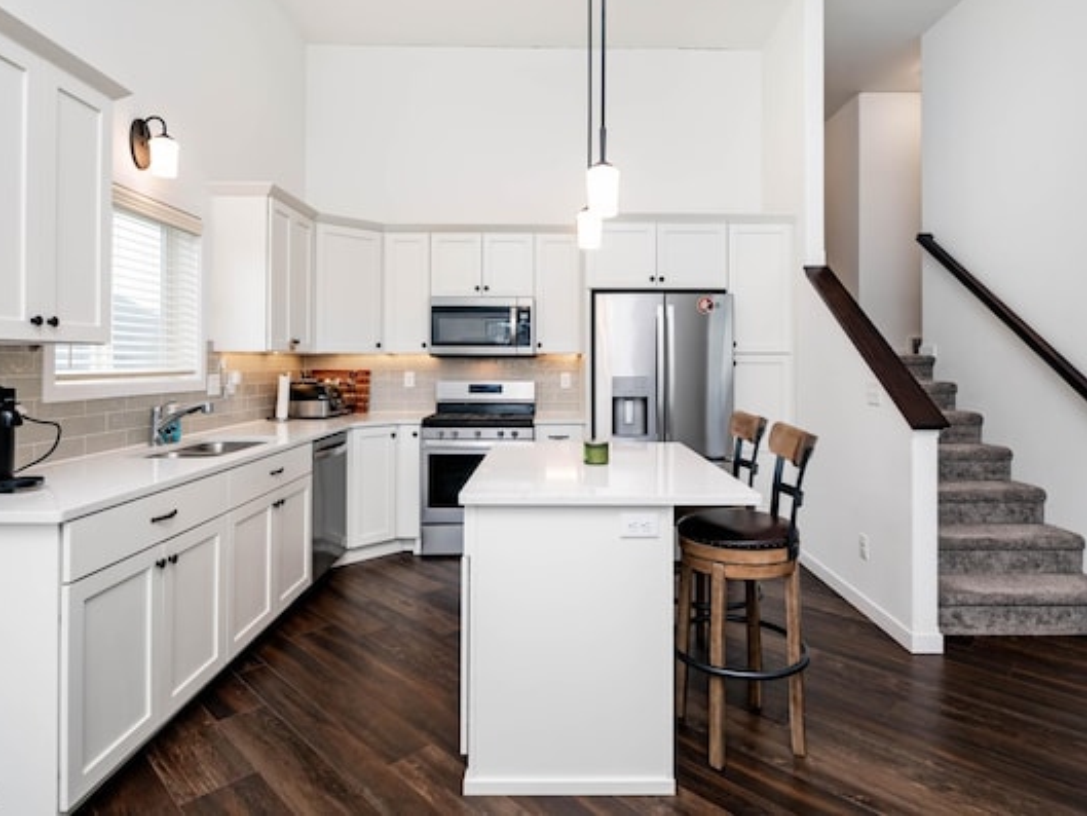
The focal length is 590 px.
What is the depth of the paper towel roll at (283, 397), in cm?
390.4
